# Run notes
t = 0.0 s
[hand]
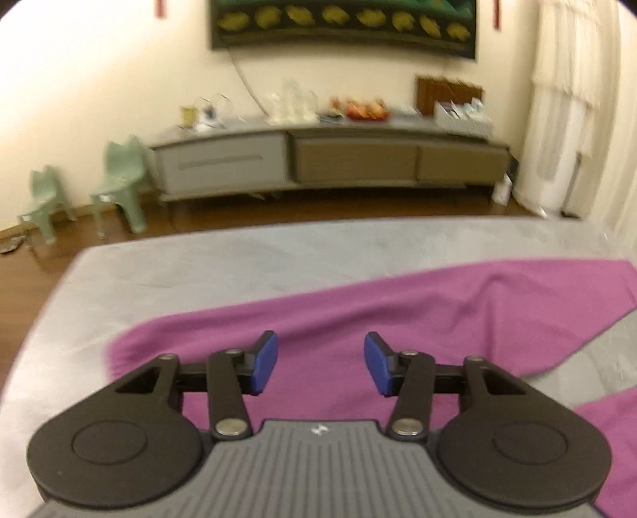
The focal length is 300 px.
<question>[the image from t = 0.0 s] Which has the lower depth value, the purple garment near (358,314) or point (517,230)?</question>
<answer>The closer one is the purple garment near (358,314).</answer>
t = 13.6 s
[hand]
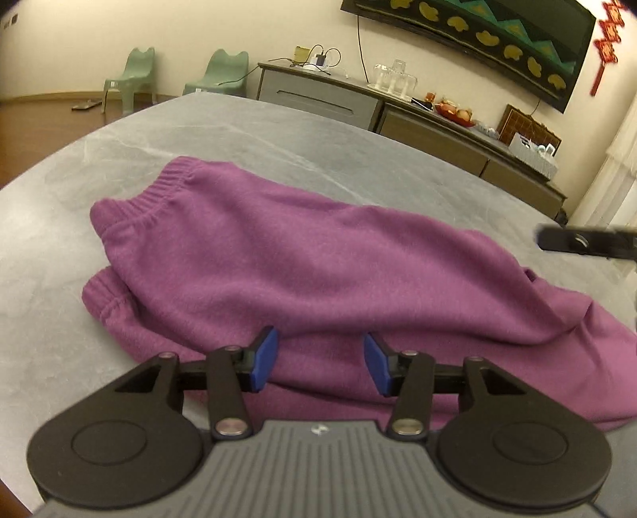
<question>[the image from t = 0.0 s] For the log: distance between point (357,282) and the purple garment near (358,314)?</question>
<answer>About 0.056m, straight-line.</answer>
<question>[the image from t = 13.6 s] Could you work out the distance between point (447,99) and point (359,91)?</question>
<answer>I'd say 0.598m.</answer>
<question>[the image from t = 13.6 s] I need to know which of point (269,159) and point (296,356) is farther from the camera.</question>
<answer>Point (269,159) is the farther one.</answer>
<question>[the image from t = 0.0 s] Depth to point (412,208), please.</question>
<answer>Close to 1.405m.</answer>
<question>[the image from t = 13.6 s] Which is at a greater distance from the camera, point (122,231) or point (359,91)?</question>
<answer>Probably point (359,91).</answer>
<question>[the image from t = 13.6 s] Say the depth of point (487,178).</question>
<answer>Somewhere near 1.304m.</answer>
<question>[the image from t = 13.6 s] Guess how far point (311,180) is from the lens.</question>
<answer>The depth is 0.330m.</answer>
